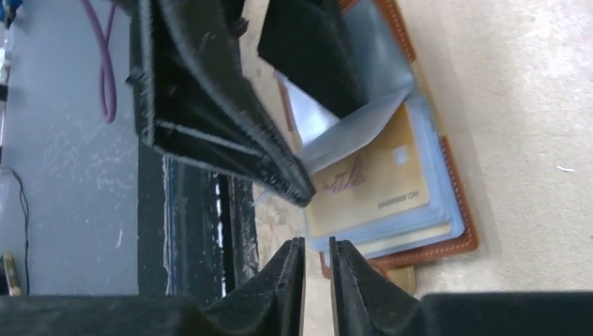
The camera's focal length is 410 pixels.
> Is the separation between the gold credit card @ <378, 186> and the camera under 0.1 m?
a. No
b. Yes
a
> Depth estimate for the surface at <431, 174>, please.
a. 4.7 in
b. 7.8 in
b
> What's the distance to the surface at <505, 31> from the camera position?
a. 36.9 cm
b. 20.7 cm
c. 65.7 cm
b
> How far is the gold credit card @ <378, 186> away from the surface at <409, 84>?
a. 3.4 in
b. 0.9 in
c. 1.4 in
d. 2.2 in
d
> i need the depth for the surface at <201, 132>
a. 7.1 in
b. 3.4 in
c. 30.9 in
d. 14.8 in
a
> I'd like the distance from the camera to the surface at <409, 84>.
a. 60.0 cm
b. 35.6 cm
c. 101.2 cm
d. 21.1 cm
d
